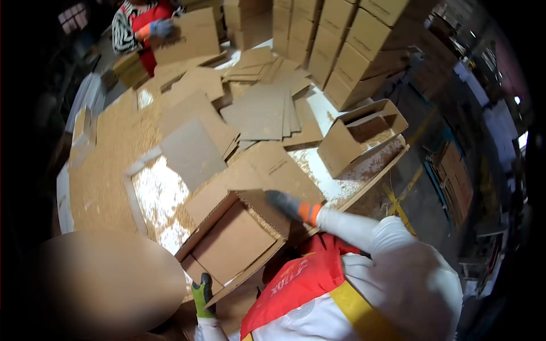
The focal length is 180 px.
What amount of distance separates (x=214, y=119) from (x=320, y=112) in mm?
478

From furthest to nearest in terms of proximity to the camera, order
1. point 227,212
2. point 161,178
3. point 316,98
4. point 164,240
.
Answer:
point 316,98
point 161,178
point 164,240
point 227,212

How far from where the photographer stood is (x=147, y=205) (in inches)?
23.85

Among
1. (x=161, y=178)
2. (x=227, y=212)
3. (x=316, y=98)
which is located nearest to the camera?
(x=227, y=212)

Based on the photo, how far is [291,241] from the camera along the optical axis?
1.873 feet

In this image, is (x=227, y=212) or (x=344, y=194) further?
(x=344, y=194)

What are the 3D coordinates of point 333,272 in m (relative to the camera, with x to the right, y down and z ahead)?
(0.089, 0.162, 0.216)

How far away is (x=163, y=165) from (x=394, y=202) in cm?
203.8

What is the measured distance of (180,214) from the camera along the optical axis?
1.957ft

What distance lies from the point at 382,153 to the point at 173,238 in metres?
1.010

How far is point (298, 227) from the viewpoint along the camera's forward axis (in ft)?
1.908

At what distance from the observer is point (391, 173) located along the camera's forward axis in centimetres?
166.2

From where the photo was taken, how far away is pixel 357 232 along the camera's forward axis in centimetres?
36.0

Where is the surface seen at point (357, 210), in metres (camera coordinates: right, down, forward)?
(0.793, 0.433, 1.482)

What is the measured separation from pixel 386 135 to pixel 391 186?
1412mm

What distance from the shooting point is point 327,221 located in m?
0.408

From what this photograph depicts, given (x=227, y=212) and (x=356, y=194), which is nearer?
(x=227, y=212)

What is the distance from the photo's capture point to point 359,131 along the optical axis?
1.933 feet

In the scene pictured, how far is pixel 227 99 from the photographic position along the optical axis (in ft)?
2.583

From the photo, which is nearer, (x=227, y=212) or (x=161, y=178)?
(x=227, y=212)

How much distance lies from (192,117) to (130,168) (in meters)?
0.384

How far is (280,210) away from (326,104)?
62.0cm

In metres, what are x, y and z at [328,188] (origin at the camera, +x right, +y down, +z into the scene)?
(0.214, 0.093, 0.662)
